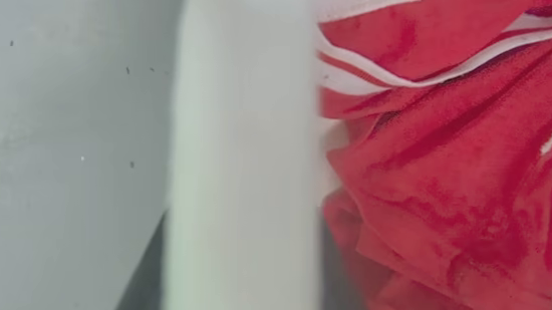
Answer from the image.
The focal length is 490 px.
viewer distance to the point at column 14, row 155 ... 21.6 cm.
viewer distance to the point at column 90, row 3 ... 20.5 cm.
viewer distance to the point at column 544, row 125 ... 19.9 cm.
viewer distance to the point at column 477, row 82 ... 20.3 cm.
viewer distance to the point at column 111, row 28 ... 20.8 cm.
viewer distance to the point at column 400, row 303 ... 21.4 cm.
